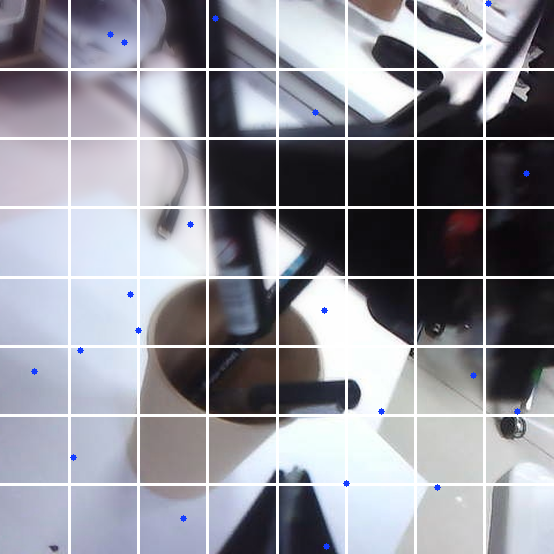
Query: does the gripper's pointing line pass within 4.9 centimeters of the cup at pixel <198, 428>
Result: No
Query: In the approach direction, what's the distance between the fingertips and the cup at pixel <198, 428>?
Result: About 7.9 centimeters
